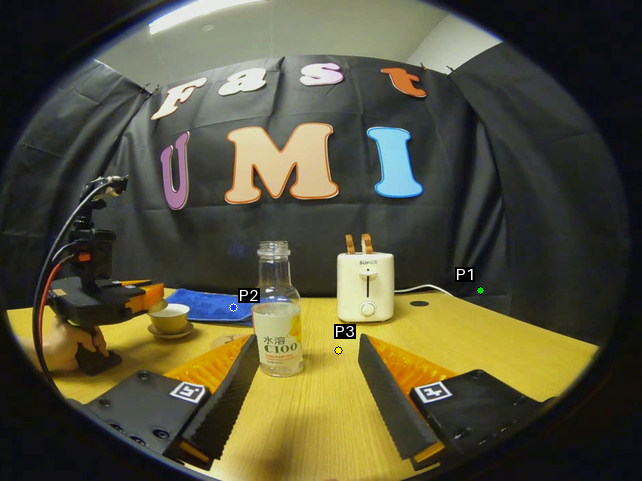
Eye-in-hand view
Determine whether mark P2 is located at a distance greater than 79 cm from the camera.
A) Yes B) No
B
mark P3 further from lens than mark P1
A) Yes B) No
B
